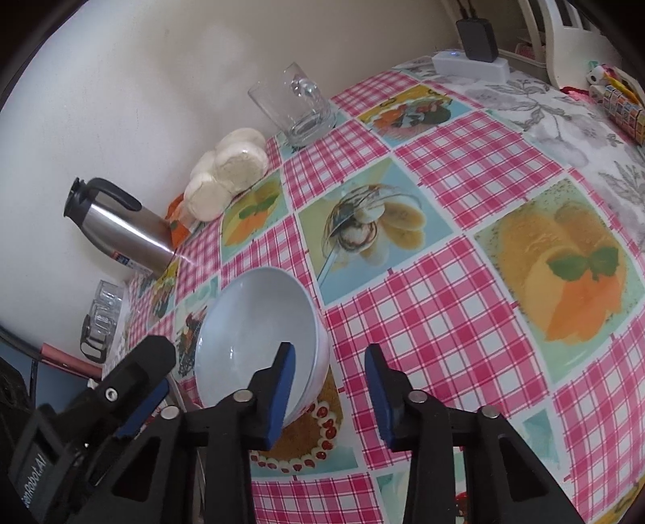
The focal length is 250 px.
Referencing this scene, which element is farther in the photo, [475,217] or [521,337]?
[475,217]

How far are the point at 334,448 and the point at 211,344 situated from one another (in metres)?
0.12

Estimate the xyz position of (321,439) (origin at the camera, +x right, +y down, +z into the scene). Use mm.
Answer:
(-4, 110, 151)

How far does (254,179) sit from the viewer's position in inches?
13.22

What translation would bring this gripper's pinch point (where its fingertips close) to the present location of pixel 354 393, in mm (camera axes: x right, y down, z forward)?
(18, 37, 26)

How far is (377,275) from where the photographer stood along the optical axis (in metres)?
0.18

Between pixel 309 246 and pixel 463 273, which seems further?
pixel 309 246

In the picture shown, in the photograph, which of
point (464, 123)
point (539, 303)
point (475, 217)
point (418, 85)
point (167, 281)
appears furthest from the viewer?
point (167, 281)

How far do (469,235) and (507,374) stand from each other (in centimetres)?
9.7

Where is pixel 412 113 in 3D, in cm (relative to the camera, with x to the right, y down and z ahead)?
(10.1, -20.3, 23.2)

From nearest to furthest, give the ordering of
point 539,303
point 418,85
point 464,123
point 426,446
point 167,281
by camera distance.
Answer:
point 426,446 → point 539,303 → point 464,123 → point 418,85 → point 167,281

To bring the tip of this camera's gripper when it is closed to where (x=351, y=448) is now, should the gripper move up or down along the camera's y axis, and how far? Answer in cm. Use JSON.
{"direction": "down", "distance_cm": 7.2}

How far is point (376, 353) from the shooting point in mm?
102

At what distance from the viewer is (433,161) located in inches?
7.54

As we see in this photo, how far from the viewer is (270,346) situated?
0.18m

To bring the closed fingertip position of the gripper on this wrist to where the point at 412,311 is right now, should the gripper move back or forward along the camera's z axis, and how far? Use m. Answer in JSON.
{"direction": "forward", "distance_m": 0.027}

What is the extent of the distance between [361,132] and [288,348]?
0.900 feet

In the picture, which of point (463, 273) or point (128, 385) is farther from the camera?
point (463, 273)

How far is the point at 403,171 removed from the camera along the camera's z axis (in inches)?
8.08

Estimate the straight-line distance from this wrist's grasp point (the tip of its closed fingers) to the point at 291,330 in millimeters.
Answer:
49

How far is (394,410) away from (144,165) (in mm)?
603

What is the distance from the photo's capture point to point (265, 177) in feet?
1.11

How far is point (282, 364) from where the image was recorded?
3.85 inches

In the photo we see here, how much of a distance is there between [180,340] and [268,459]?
211 mm

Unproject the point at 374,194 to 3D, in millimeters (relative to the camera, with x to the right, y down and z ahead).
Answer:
(43, -82, 212)

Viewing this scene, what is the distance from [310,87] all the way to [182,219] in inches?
12.04

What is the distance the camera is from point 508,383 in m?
0.11
